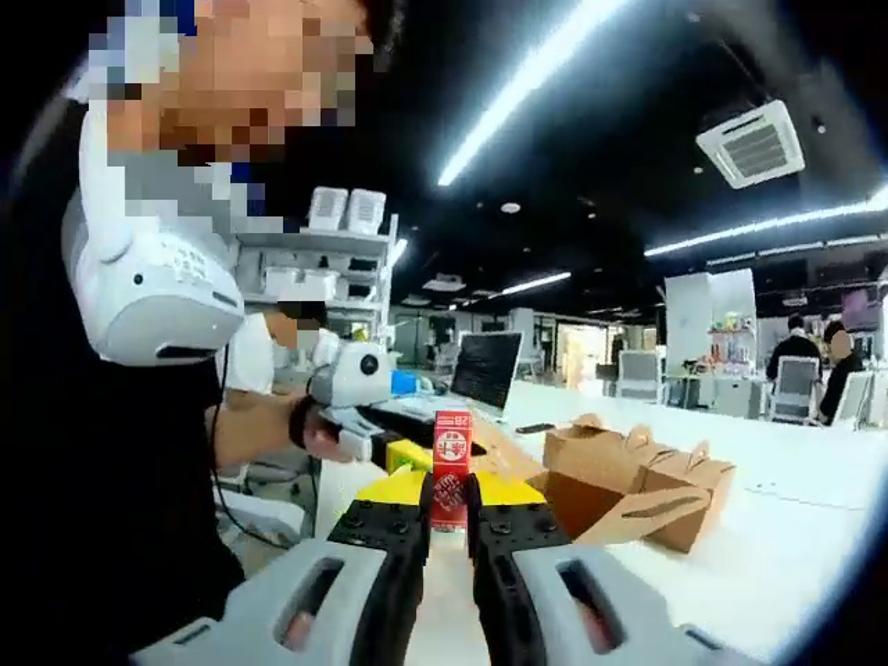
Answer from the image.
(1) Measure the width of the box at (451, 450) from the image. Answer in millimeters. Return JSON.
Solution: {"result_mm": 15}
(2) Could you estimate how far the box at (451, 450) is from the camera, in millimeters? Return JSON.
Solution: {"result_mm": 117}
